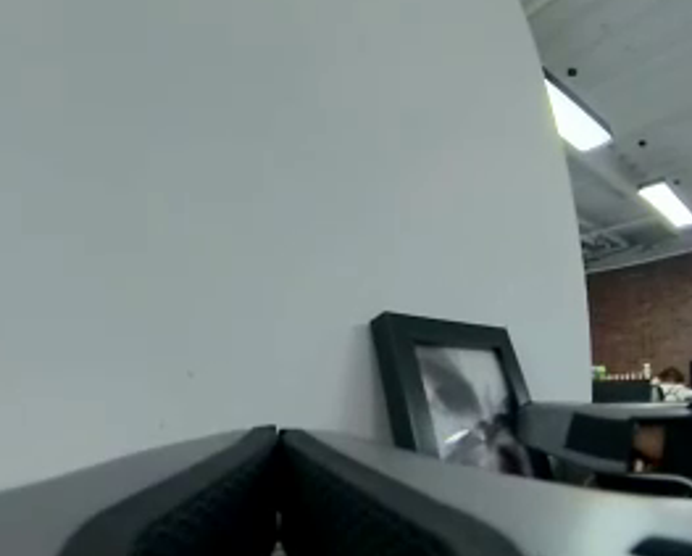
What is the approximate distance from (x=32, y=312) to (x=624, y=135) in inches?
134.58

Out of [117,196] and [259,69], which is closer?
[117,196]

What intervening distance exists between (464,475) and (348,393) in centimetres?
12.0

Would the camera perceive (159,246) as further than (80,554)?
Yes

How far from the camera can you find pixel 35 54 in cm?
13.1

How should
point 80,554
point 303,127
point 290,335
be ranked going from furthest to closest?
point 303,127 > point 290,335 > point 80,554

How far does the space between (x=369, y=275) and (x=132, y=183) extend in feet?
0.435

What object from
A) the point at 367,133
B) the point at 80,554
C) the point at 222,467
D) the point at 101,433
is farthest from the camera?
the point at 367,133

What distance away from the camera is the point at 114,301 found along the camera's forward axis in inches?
5.66

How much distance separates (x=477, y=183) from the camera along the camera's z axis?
303mm

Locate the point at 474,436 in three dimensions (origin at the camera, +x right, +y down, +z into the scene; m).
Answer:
(0.072, 0.086, 0.215)

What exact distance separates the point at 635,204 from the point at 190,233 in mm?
4576

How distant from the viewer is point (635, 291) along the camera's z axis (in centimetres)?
434.4

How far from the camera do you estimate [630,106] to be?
226.0 centimetres

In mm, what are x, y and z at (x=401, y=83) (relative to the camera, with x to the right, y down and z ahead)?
(44, -141, 272)

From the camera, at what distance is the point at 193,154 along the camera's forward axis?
0.173 metres

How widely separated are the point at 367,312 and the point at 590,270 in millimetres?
5389

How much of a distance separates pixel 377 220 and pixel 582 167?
3.400m

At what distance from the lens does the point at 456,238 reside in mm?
274

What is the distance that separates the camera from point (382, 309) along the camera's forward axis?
0.225 meters

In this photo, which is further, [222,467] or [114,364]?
[114,364]

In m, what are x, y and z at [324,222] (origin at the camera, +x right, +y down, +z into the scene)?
(-0.011, -0.029, 0.211)

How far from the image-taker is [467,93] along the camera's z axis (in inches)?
12.69
